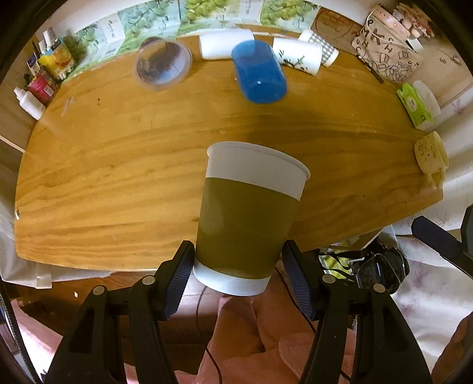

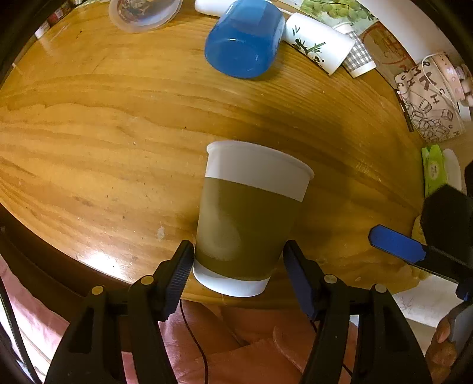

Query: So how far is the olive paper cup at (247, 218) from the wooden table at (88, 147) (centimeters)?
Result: 15.4 cm
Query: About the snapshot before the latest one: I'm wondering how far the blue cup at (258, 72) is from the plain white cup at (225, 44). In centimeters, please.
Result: 9.7 cm
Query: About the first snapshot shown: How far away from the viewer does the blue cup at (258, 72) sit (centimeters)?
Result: 19.5 cm
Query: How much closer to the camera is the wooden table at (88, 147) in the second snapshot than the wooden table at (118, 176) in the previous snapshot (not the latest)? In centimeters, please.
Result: 8.5 cm
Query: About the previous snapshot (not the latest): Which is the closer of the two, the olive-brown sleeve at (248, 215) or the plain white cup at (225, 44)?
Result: The olive-brown sleeve
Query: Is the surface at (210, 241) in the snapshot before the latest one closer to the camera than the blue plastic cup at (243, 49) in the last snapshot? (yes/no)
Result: Yes
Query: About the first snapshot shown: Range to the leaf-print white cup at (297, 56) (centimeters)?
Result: 22.5 cm
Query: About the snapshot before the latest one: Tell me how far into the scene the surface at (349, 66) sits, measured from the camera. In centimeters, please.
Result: 30.1 cm
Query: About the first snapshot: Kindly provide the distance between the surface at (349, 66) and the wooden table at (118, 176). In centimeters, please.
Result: 54.6 cm
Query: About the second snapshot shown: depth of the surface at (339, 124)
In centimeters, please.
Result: 18.3 cm
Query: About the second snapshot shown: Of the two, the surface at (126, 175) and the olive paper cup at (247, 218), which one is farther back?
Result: The surface at (126, 175)
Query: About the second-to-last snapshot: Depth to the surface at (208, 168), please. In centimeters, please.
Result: 10.0 cm
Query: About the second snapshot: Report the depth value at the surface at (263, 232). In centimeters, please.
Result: 8.9 cm
